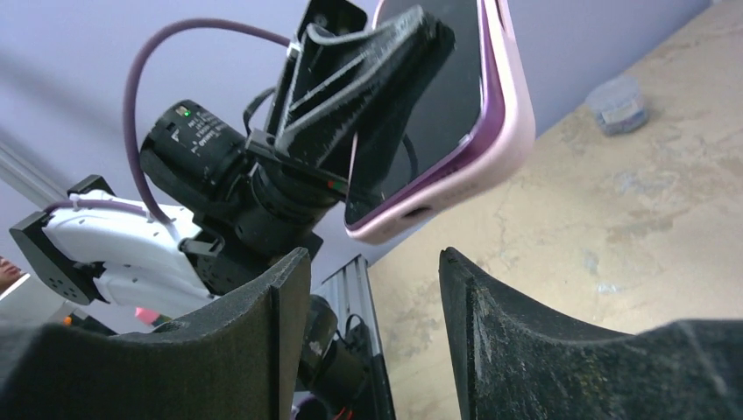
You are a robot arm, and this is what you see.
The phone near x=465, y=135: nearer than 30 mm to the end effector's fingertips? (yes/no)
No
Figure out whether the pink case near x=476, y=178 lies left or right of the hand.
right
